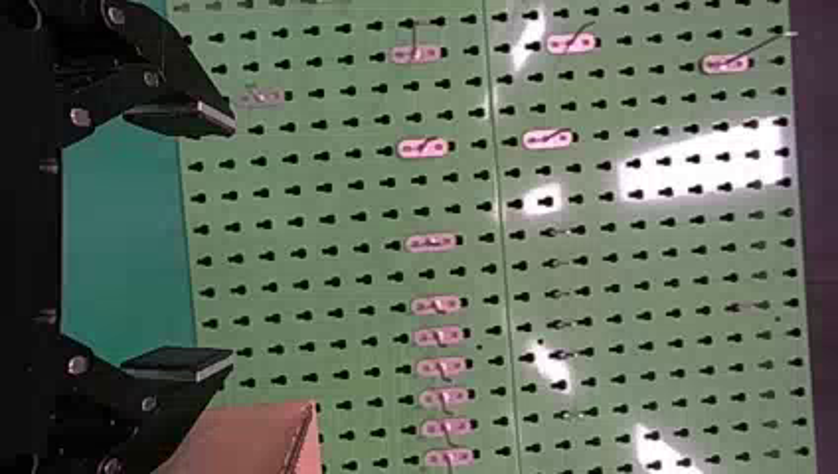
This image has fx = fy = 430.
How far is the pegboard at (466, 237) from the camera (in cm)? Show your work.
Physical size ≈ 109.2 cm
Endpoints: (190, 237), (799, 237)
Size in pixels = 799 - 190 = 609 px
Distance from the camera = focal length · physical size / size in pixels = 430 · 109.2 / 609 = 77.1 cm
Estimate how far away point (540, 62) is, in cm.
76.9
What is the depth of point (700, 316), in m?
0.77
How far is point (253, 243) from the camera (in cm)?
76.0
